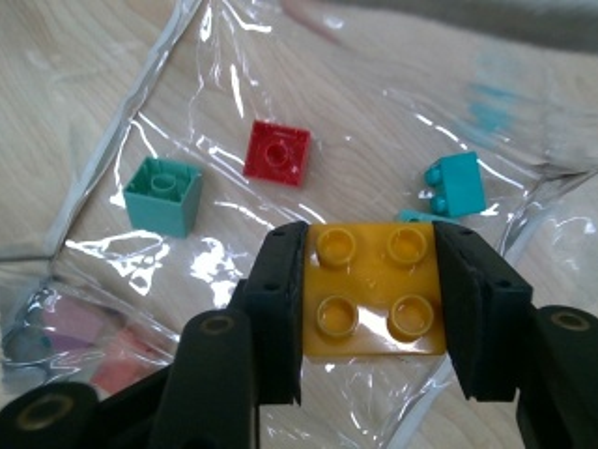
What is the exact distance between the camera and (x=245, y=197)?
0.804 ft

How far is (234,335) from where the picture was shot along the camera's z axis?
68mm

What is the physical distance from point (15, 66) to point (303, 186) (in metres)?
0.19

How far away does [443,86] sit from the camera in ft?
0.76

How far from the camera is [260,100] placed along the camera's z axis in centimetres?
24.2

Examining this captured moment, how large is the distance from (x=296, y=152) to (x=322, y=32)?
76 millimetres

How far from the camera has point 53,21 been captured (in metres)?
0.25

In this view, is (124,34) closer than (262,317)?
No

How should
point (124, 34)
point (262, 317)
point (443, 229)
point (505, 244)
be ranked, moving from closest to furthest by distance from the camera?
point (262, 317)
point (443, 229)
point (505, 244)
point (124, 34)

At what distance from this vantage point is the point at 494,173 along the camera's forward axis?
0.23 m

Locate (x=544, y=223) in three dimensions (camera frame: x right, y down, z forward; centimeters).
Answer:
(14.5, -0.1, 22.8)

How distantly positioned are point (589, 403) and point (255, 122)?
19.7 centimetres

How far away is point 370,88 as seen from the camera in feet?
0.77

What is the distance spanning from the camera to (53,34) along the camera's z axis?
255 mm

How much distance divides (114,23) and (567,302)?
31.6 cm

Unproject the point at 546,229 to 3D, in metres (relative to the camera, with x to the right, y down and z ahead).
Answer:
(0.147, 0.003, 0.228)

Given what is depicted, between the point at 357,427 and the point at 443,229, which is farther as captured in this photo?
the point at 357,427
